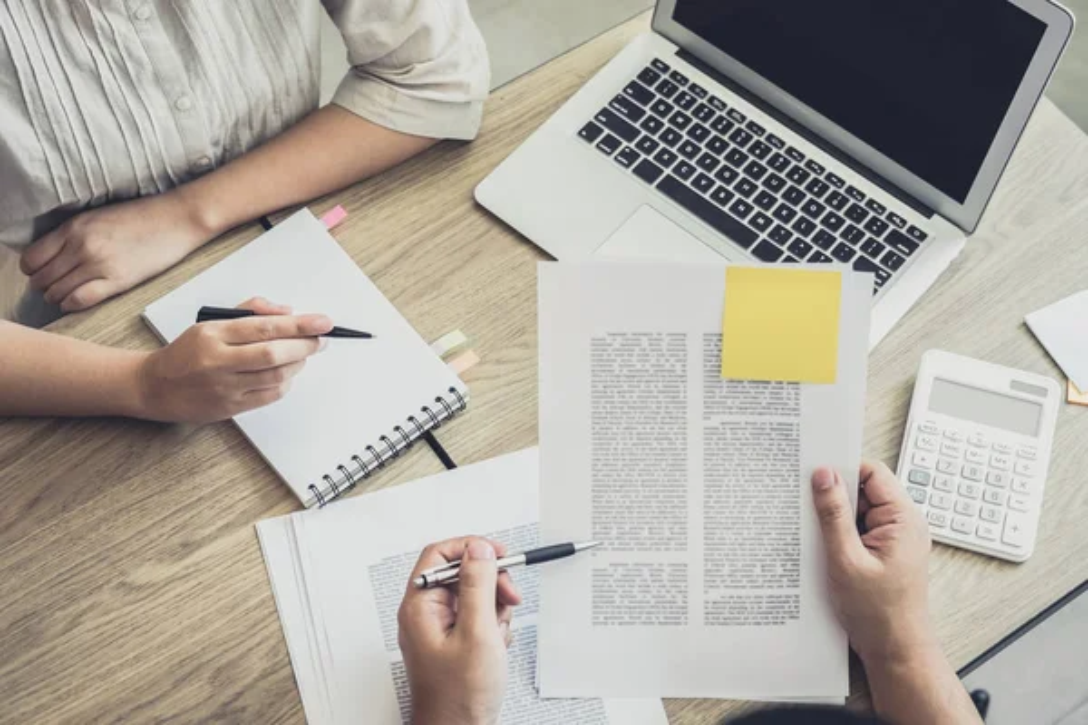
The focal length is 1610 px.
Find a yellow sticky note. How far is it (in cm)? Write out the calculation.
Position in the image: (780, 325)
Opposite edges: (722, 328), (838, 319)
Size in the image = sqrt((838 - 722)^2 + (328 - 319)^2) = 116 px
True size: about 8.0 cm
Distance = focal length * true size / size in the image = 1610 * 8.0 / 116 = 111.0 cm
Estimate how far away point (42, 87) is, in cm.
119.4
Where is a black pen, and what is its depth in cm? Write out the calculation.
Position in the image: (503, 564)
Opposite edges: (412, 582), (599, 542)
Size in the image = sqrt((599 - 412)^2 + (582 - 542)^2) = 191 px
True size: about 12.9 cm
Distance = focal length * true size / size in the image = 1610 * 12.9 / 191 = 108.7 cm
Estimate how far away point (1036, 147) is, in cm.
129.3
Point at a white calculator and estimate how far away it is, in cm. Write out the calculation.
Position in the image: (980, 452)
Opposite edges: (969, 357), (990, 555)
Size in the image = sqrt((990 - 969)^2 + (555 - 357)^2) = 199 px
True size: about 14.5 cm
Distance = focal length * true size / size in the image = 1610 * 14.5 / 199 = 117.3 cm
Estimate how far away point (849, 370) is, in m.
1.112
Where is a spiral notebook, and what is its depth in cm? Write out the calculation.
Position in the image: (336, 379)
Opposite edges: (242, 249), (398, 455)
Size in the image = sqrt((398 - 242)^2 + (455 - 249)^2) = 258 px
True size: about 19.3 cm
Distance = focal length * true size / size in the image = 1610 * 19.3 / 258 = 120.4 cm
